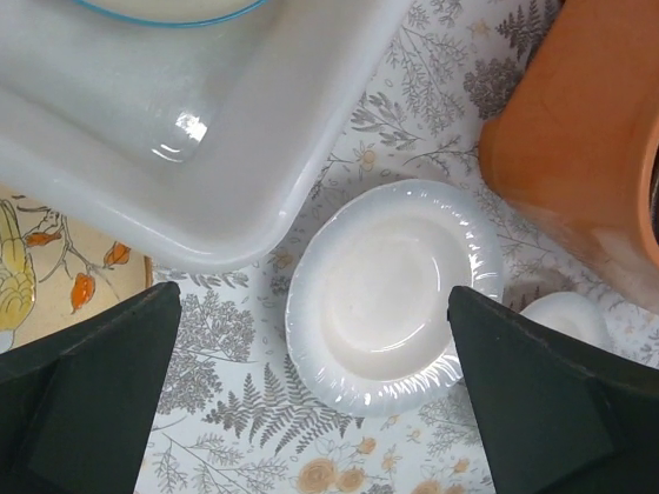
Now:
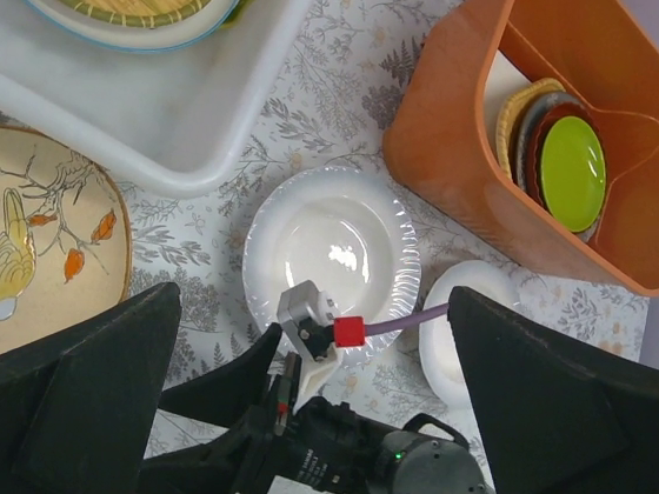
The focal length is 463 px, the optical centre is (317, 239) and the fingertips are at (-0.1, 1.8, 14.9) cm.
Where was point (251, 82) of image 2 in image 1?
[325, 103]
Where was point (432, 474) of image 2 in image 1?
out of view
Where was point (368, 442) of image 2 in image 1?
out of view
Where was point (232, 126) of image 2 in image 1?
[289, 175]
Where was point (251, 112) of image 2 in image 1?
[318, 152]
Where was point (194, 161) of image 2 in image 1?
[233, 218]
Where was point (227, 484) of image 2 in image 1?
out of view
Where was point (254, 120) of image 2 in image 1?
[324, 161]
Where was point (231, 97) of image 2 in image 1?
[295, 124]
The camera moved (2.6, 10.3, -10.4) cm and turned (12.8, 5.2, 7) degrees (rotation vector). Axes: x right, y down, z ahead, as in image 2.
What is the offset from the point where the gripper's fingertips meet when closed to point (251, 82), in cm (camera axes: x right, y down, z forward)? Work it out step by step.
Same point in image 1: (325, 103)
Lens distortion: small
Corrected for the turn = (325, 103) rotated by (-12.8, -5.2, -7) degrees = (273, 212)
Parallax in y = 212 - 82 = 130 px
Pixels from centre = 212 - 239 = -27 px
Depth = (focal length · move down - pixels from centre · move ahead) / parallax = (463 · 10.3 - (-27) · (-10.4)) / 130 = (4768.9 - 280.8) / 130 = 4488.1 / 130 = 34.5 cm
Right of the camera = (x - centre x) · depth / focal length = (251 - 317) · 34.5 / 463 = -4.9 cm
Down from the camera = (y - centre y) · depth / focal length = (82 - 239) · 34.5 / 463 = -11.7 cm
From the fingertips = (right, down, depth) - fingertips = (-4.9, -11.7, 34.5) - (-0.1, 1.8, 14.9) = (-4.8, -13.5, 19.6) cm
Between the fingers? no
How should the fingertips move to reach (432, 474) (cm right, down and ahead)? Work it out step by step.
Same point in image 1: out of view, so can't triangulate
Depth by eye ≈ 25.4 cm
Right of the camera = (x - centre x) · depth / focal length = (432 - 317) · 25.4 / 463 = 6.3 cm
Down from the camera = (y - centre y) · depth / focal length = (474 - 239) · 25.4 / 463 = 12.9 cm
From the fingertips = (right, down, depth) - fingertips = (6.3, 12.9, 25.4) - (-0.1, 1.8, 14.9) = (6.4, 11.1, 10.5) cm
Between the fingers? no
